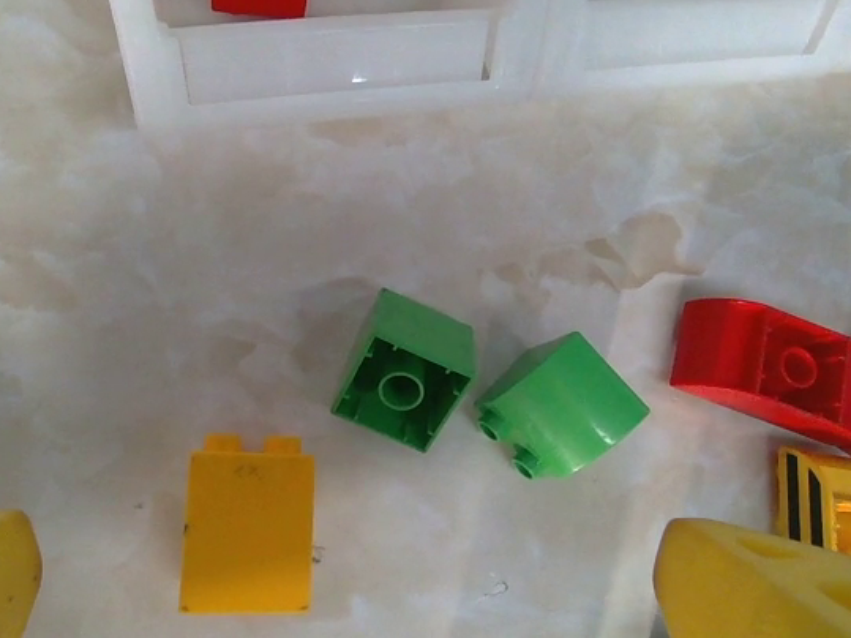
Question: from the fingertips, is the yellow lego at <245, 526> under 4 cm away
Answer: No.

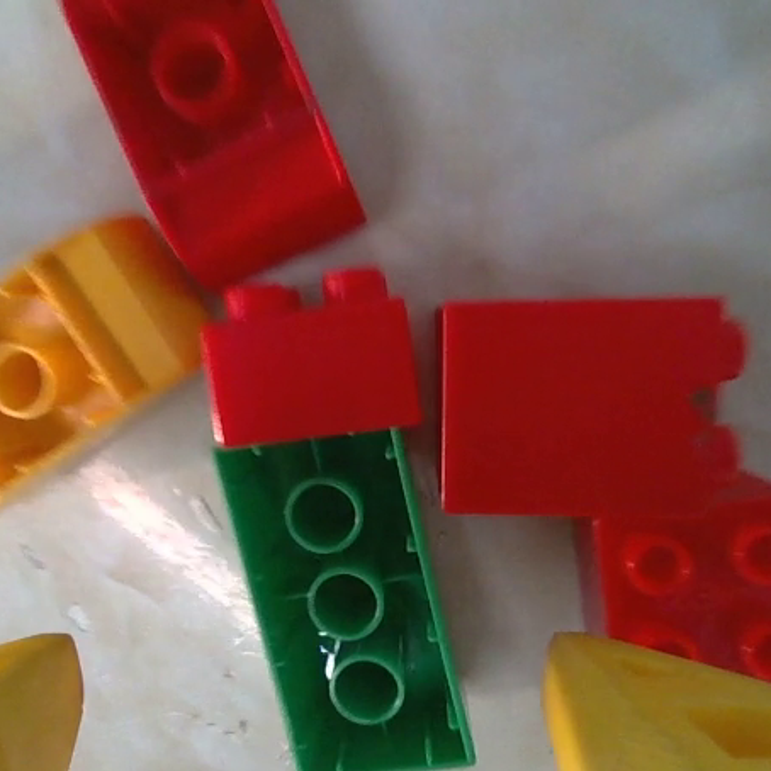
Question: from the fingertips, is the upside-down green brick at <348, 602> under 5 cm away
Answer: Yes.

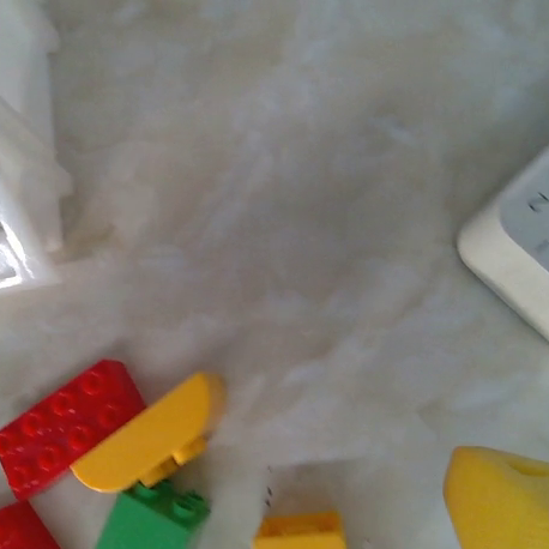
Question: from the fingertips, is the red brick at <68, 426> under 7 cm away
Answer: No.

